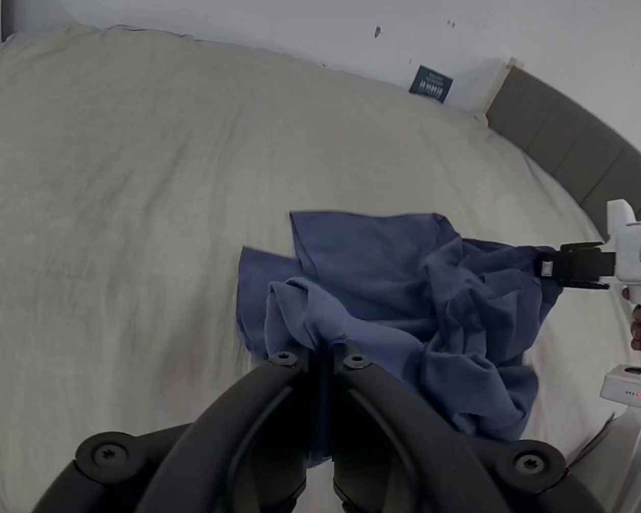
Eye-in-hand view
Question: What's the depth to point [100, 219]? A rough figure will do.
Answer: 23 centimeters.

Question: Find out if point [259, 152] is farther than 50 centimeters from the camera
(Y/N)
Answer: N.

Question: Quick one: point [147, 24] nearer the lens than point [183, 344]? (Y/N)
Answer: N.

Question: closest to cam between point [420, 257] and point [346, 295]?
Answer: Point [346, 295].

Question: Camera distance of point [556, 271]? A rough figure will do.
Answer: 28 centimeters.

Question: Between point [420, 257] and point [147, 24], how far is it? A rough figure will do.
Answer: 117 centimeters.

